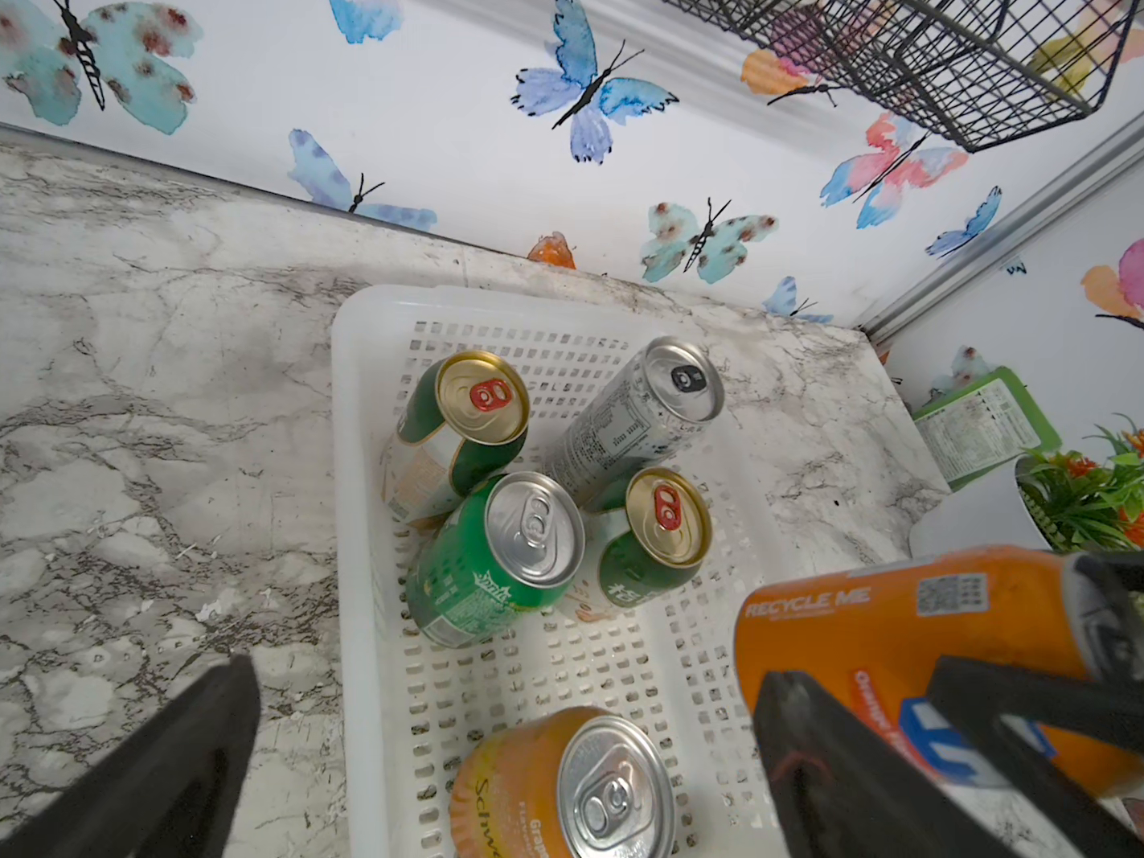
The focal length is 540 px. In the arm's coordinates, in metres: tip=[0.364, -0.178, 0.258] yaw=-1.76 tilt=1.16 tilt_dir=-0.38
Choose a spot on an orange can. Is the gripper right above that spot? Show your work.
Orange can: pixel (564, 782)
Going straight down, the gripper lands at: (356, 763)
Gap right in the picture ≈ 0.077 m
Gap up in the picture ≈ -0.006 m
Picture right, in the arm's axes = (cos(yaw), sin(yaw)) = (cos(-1.76), sin(-1.76)) = (-0.188, -0.982)
Picture up, in the arm's axes = (-sin(yaw), cos(yaw)) = (0.982, -0.188)
Move = gap right × picture right + gap up × picture up = 0.077 × (-0.188, -0.982) + (-0.006) × (0.982, -0.188) = (-0.020, -0.074) m
New position = tip + move = (0.364, -0.178) + (-0.020, -0.074) = (0.344, -0.252) m
Length of the move = √((-0.020)² + (-0.074)²) = 0.077 m
Lined up (within 0.02 m)? 0.077 ≥ 0.02, so no
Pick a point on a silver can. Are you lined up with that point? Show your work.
Silver can: pixel (655, 406)
Going straight down, the gripper lands at: (356, 763)
Gap right in the picture ≈ 0.127 m
Gap up in the picture ≈ 0.151 m
Picture right, in the arm's axes = (cos(yaw), sin(yaw)) = (cos(-1.76), sin(-1.76)) = (-0.188, -0.982)
Picture up, in the arm's axes = (-sin(yaw), cos(yaw)) = (0.982, -0.188)
Move = gap right × picture right + gap up × picture up = 0.127 × (-0.188, -0.982) + 0.151 × (0.982, -0.188) = (0.124, -0.153) m
New position = tip + move = (0.364, -0.178) + (0.124, -0.153) = (0.488, -0.331) m
Length of the move = √(0.124² + (-0.153)²) = 0.197 m
Lined up (within 0.02 m)? 0.197 ≥ 0.02, so no
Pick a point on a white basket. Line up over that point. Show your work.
White basket: pixel (650, 664)
Going straight down, the gripper lands at: (356, 763)
Gap right in the picture ≈ 0.208 m
Gap up in the picture ≈ 0.065 m
Picture right, in the arm's axes = (cos(yaw), sin(yaw)) = (cos(-1.76), sin(-1.76)) = (-0.188, -0.982)
Picture up, in the arm's axes = (-sin(yaw), cos(yaw)) = (0.982, -0.188)
Move = gap right × picture right + gap up × picture up = 0.208 × (-0.188, -0.982) + 0.065 × (0.982, -0.188) = (0.025, -0.216) m
New position = tip + move = (0.364, -0.178) + (0.025, -0.216) = (0.389, -0.394) m
Length of the move = √(0.025² + (-0.216)²) = 0.217 m
Lined up to begin with (within 0.02 m)? 0.217 ≥ 0.02, so no
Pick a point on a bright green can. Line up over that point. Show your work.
Bright green can: pixel (500, 560)
Going straight down, the gripper lands at: (356, 763)
Gap right in the picture ≈ 0.049 m
Gap up in the picture ≈ 0.070 m
Picture right, in the arm's axes = (cos(yaw), sin(yaw)) = (cos(-1.76), sin(-1.76)) = (-0.188, -0.982)
Picture up, in the arm's axes = (-sin(yaw), cos(yaw)) = (0.982, -0.188)
Move = gap right × picture right + gap up × picture up = 0.049 × (-0.188, -0.982) + 0.070 × (0.982, -0.188) = (0.060, -0.061) m
New position = tip + move = (0.364, -0.178) + (0.060, -0.061) = (0.424, -0.239) m
Length of the move = √(0.060² + (-0.061)²) = 0.086 m
Lined up to begin with (within 0.02 m)? 0.086 ≥ 0.02, so no
